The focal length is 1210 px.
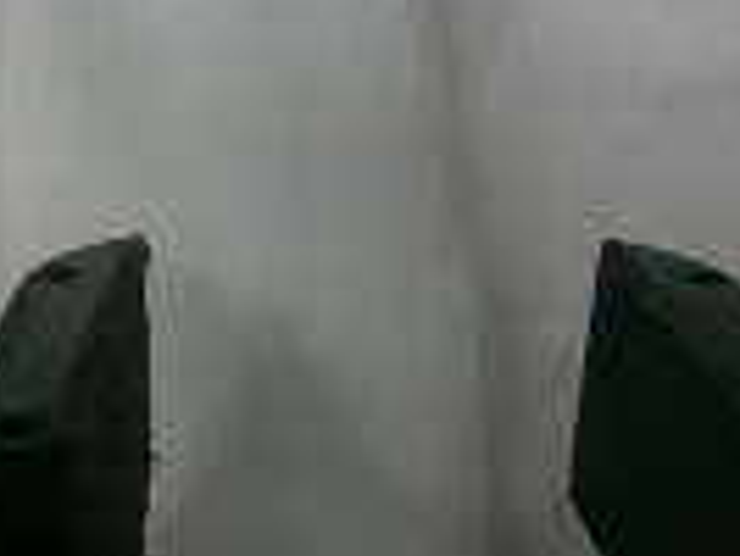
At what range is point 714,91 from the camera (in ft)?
0.559

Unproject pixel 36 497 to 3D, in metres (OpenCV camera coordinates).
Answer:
(-0.020, 0.013, 0.069)

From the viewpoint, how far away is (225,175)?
0.160m

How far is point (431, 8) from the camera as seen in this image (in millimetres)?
173

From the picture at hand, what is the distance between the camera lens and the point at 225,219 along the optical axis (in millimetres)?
157

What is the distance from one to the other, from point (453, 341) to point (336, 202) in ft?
0.079

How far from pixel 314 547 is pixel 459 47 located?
7.4 cm

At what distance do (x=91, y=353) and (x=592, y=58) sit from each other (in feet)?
0.361

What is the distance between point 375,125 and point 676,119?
0.133 feet

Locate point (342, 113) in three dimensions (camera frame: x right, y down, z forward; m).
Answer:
(-0.004, -0.022, 0.163)

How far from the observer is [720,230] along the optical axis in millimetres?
160

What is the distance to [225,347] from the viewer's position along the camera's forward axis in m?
0.147

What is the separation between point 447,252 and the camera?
0.155 meters

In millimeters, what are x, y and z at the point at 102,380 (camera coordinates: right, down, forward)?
(-18, 7, 81)

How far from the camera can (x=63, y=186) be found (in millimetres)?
159

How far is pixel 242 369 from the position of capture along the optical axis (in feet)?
0.477
